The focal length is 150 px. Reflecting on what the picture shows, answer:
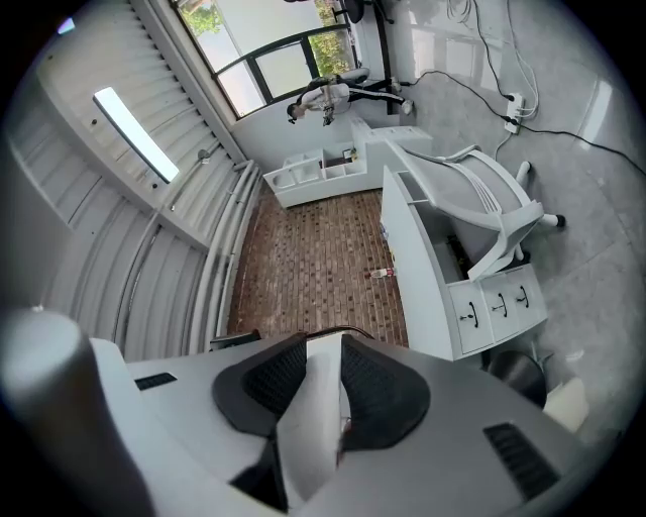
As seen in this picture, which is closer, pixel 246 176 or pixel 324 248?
pixel 324 248

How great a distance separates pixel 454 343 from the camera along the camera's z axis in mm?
428

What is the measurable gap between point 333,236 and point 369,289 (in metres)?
0.683

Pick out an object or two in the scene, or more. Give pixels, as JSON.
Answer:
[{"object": "shade wall", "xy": [314, 419]}]

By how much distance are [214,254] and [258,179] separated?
1752 millimetres

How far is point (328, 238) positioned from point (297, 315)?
85.4 centimetres

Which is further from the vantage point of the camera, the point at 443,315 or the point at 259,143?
the point at 259,143

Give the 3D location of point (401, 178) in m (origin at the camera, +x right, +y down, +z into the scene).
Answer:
(0.560, -0.583, 0.966)

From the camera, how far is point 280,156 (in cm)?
229.3

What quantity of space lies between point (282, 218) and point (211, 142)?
182.7cm

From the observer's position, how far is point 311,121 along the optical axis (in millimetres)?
1821

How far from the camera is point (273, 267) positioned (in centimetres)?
166.1

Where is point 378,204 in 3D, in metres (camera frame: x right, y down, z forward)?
(0.639, -0.640, 1.698)

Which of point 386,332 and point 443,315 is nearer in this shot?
point 443,315

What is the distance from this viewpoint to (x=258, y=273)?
1675 millimetres

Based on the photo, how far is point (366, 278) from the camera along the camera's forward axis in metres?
1.361

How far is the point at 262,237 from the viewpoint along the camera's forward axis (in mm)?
1908

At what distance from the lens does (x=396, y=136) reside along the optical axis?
124.1cm
